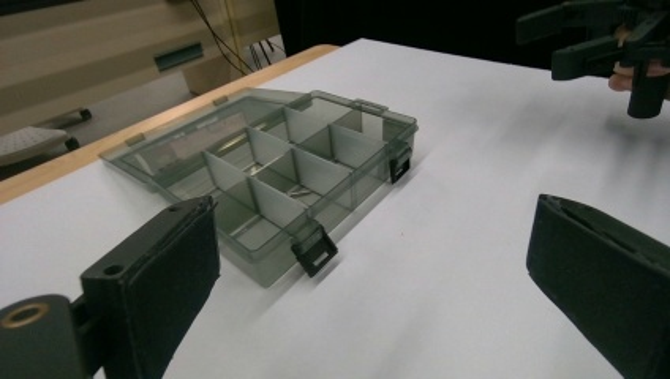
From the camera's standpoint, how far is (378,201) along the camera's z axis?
287mm

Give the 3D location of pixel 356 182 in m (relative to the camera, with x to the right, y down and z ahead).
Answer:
(0.017, -0.005, 0.260)

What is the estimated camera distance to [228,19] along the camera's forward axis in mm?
1395

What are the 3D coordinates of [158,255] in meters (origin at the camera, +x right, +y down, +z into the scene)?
(-0.033, 0.013, 0.065)

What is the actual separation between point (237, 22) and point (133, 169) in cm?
130.4

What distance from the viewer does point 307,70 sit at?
53.5 cm

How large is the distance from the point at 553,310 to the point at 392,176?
5.78 inches

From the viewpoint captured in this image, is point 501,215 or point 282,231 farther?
point 501,215

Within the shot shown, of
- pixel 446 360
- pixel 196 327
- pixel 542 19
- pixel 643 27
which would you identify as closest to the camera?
pixel 446 360

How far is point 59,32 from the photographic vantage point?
3.452 feet

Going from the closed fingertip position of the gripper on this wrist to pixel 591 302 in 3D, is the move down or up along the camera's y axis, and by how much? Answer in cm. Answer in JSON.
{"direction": "down", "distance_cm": 1.8}

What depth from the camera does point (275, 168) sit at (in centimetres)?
27.9

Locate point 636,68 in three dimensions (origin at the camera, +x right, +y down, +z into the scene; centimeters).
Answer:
(25.0, -9.9, 28.1)

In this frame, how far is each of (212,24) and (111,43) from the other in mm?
378

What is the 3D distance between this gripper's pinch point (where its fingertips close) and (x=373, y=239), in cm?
14.8

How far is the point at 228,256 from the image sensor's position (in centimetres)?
24.7

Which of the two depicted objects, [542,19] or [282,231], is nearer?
[282,231]

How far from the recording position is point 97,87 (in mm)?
1189

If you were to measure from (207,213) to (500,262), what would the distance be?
0.21 metres

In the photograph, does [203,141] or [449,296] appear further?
[203,141]

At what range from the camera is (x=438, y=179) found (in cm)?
30.4

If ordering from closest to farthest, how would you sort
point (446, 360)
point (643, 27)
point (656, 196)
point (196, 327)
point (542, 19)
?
1. point (446, 360)
2. point (196, 327)
3. point (643, 27)
4. point (656, 196)
5. point (542, 19)

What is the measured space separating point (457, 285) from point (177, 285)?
0.626 ft

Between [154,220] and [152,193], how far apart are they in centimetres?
26.9

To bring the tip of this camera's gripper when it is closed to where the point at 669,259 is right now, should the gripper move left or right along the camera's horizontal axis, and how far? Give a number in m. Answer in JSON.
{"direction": "right", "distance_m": 0.049}

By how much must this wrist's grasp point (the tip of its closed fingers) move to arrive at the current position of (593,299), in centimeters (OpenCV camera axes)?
(4.4, 1.7, -4.1)

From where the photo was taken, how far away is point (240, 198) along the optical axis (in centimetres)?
26.1
